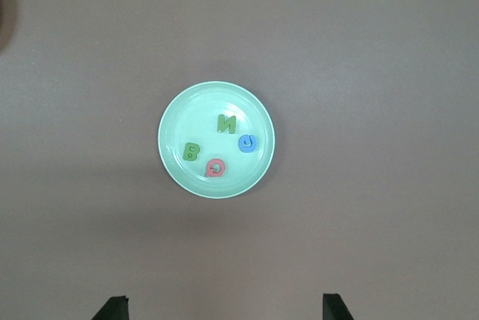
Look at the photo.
Centering the tool tip on the green letter near (225, 123) calls for a sideways translation of 0.023 m left.
Counting only the direction the gripper points, the green letter near (225, 123) is ahead of the jaw tips by 0.427 m.
